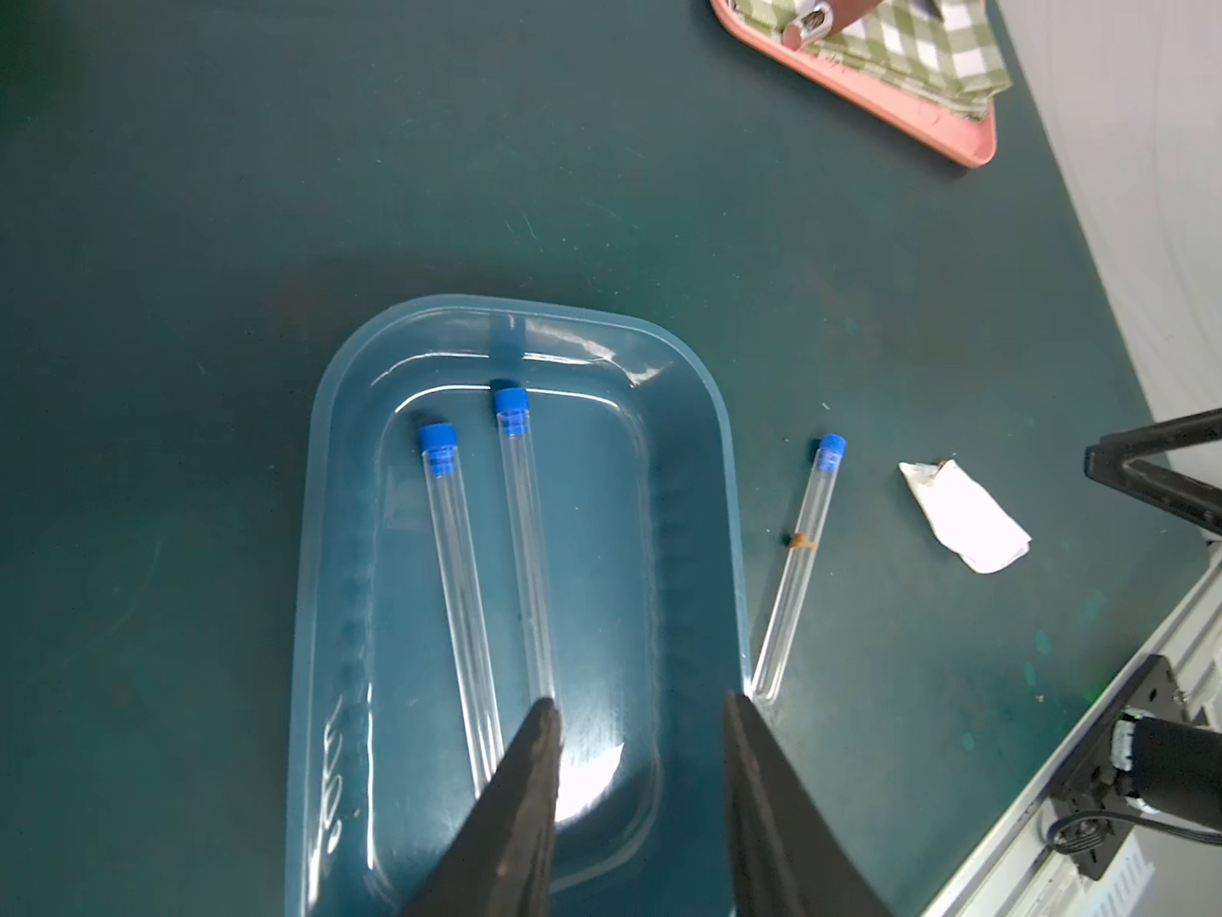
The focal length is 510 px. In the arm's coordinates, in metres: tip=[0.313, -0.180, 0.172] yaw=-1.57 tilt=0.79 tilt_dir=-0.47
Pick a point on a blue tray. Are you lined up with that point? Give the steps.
Blue tray: at (614, 516)
Spot straight below the gripper: (498, 632)
Error right in the picture ≈ 0.056 m
Error up in the picture ≈ 0.052 m
Picture right, in the arm's axes = (cos(yaw), sin(yaw)) = (cos(-1.57), sin(-1.57)) = (0.001, -1.000)
Picture up, in the arm's axes = (-sin(yaw), cos(yaw)) = (1.000, 0.001)
Move = error right * picture right + error up * picture up = 0.056 * (0.001, -1.000) + 0.052 * (1.000, 0.001) = (0.052, -0.056) m
Goal = tip + move = (0.313, -0.180) + (0.052, -0.056) = (0.365, -0.236) m
Distance to move = sqrt(0.052^2 + (-0.056)^2) = 0.076 m
Lined up (within 0.02 m)? 0.076 >= 0.02, so no
